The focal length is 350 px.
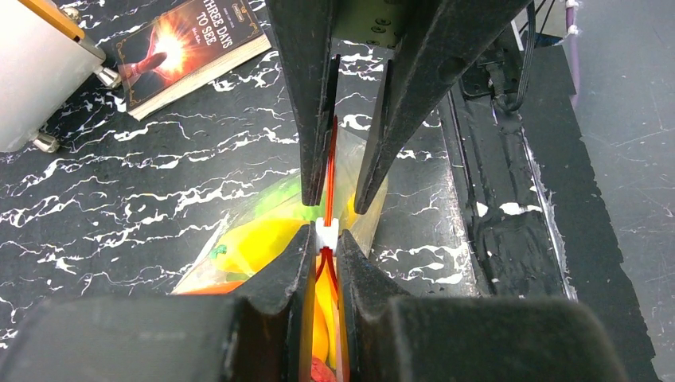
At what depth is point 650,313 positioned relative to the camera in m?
0.301

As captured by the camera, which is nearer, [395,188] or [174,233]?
[395,188]

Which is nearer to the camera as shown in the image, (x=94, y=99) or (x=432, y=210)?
(x=432, y=210)

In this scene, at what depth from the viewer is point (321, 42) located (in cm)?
10.0

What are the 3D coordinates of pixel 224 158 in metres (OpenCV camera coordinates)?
(-0.132, -0.044, 0.425)

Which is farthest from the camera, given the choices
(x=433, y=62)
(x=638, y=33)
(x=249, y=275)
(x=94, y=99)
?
(x=94, y=99)

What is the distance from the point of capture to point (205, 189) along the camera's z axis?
419mm

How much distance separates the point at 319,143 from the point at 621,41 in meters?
0.427

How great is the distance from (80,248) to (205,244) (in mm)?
174

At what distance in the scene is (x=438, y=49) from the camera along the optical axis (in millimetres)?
98

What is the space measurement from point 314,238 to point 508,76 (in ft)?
1.158

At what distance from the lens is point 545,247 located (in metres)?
0.332

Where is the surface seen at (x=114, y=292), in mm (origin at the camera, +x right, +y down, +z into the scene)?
(-258, 117, 405)

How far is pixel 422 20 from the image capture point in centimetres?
10.1

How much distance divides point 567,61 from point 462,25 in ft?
1.239

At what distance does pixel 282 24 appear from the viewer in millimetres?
96

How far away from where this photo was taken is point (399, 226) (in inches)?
14.31

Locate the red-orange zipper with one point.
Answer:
[330, 159]
